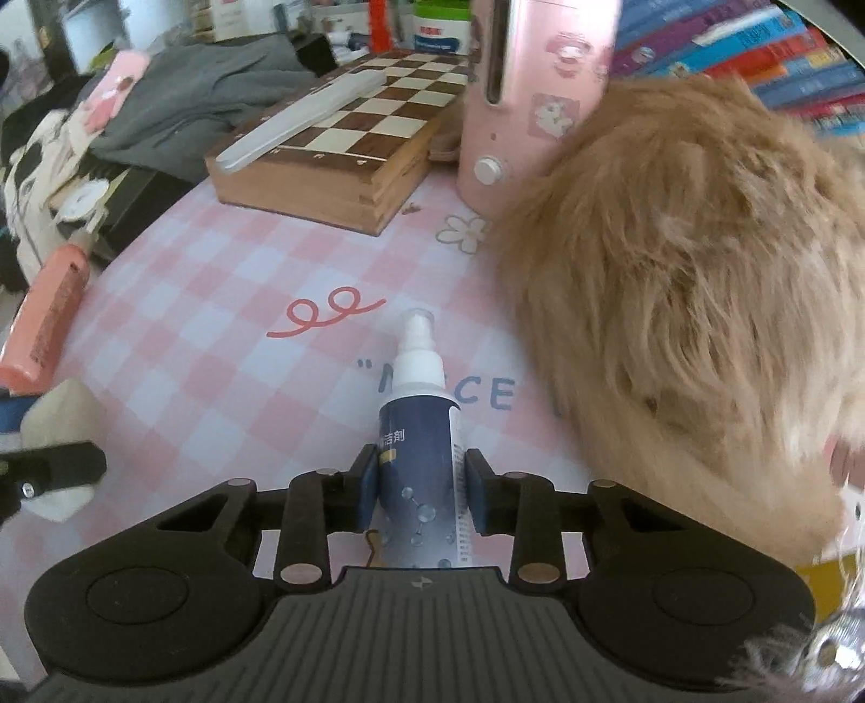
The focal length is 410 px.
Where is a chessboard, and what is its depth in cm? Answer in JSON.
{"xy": [346, 169], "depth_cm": 20.9}
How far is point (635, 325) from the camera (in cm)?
13.3
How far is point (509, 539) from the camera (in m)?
0.14
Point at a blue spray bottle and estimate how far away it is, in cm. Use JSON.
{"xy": [421, 489], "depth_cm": 11.2}
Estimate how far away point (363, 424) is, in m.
0.18
